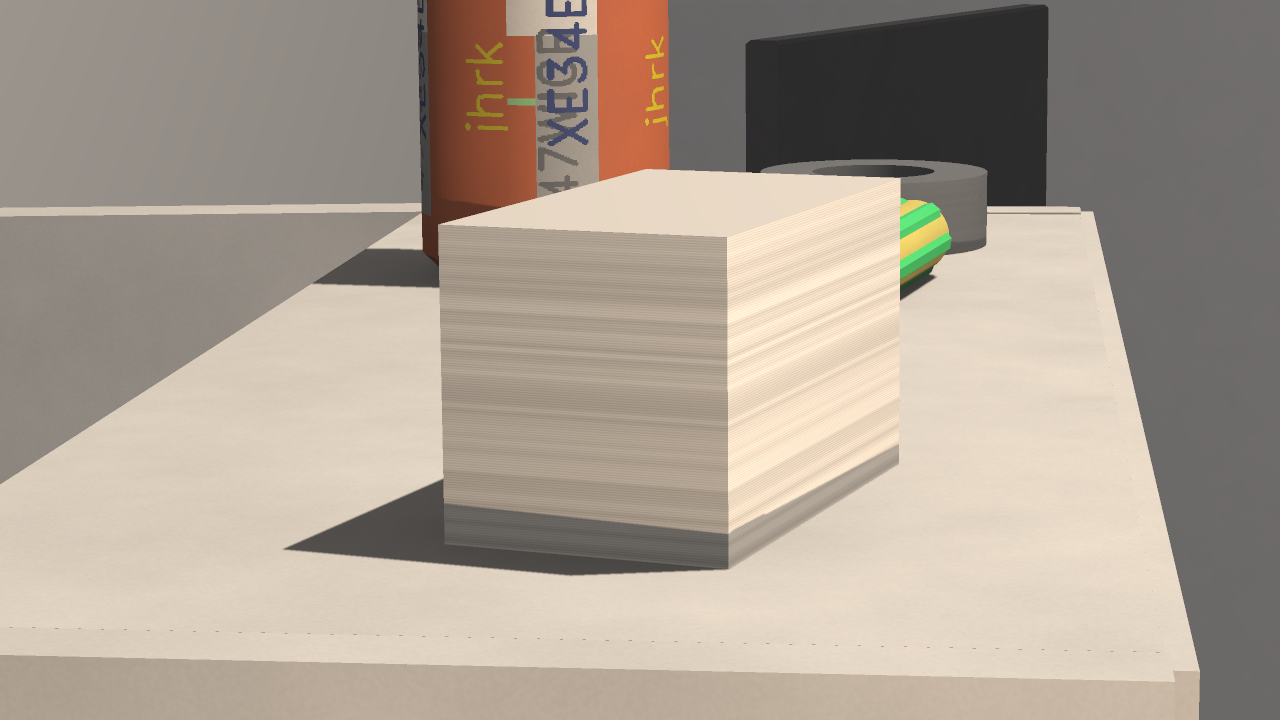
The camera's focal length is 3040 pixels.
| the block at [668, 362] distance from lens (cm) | 44 |
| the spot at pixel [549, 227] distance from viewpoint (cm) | 45 |
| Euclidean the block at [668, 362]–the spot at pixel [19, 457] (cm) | 49 |
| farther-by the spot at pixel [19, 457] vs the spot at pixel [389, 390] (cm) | 30 |
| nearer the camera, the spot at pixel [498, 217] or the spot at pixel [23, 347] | spot at pixel [498, 217] |
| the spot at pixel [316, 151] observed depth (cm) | 387 |
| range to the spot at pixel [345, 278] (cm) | 75 |
